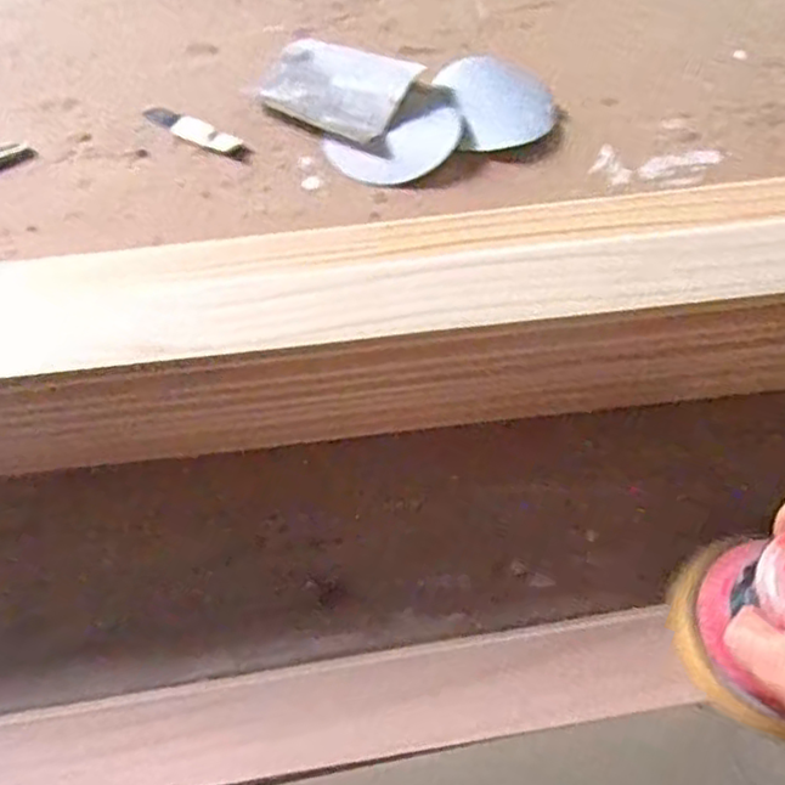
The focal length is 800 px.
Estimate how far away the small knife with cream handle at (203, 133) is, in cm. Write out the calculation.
Edge pixels: (145, 110), (247, 154)
Actual size ≈ 9.9 cm
Size in pixels = √((247 - 145)² + (154 - 110)²) = 111 px
Distance = focal length × actual size / size in pixels = 800 × 9.9 / 111 = 71.4 cm
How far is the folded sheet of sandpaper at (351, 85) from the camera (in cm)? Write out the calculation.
Edge pixels: (271, 67), (399, 109)
Actual size ≈ 12.3 cm
Size in pixels = √((399 - 271)² + (109 - 67)²) = 135 px
Distance = focal length × actual size / size in pixels = 800 × 12.3 / 135 = 72.9 cm
